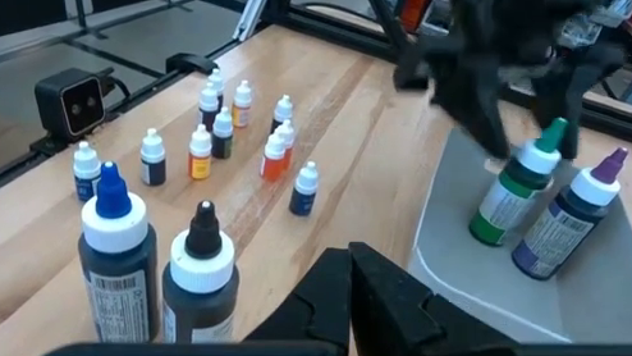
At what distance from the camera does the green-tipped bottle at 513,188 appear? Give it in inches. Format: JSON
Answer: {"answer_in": 12.8}
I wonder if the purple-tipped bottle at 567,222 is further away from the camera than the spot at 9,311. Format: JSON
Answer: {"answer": true}
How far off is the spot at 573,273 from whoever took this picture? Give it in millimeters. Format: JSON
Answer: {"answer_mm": 328}
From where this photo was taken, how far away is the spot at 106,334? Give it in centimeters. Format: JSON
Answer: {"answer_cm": 21.4}
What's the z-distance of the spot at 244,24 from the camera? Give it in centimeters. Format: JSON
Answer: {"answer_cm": 62.8}
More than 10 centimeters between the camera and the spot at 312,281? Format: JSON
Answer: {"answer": false}
